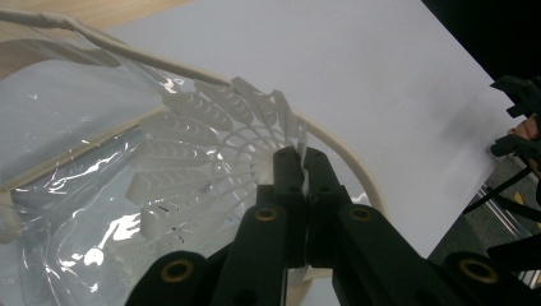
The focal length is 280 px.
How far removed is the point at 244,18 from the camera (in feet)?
1.38

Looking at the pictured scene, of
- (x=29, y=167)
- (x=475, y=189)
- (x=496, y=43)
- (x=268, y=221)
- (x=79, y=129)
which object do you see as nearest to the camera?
(x=268, y=221)

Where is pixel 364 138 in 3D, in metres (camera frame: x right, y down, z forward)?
(0.141, -0.023, 0.419)

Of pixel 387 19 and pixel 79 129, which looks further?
pixel 387 19

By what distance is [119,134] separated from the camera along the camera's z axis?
311 millimetres

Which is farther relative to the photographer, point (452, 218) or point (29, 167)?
point (452, 218)

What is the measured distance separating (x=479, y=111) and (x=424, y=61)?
0.458ft

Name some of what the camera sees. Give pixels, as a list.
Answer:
- white plastic shuttlecock [204,147]

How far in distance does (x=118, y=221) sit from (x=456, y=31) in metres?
0.71

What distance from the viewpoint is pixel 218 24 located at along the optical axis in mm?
404

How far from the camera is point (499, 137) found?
51.2cm

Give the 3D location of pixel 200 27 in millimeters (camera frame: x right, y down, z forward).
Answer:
(-99, -180, 393)

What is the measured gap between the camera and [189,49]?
377mm

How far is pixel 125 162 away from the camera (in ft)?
1.01

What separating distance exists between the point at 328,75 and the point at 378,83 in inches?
3.69

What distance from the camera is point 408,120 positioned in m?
0.46

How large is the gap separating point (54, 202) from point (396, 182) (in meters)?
0.42

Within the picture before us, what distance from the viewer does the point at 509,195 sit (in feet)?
4.62
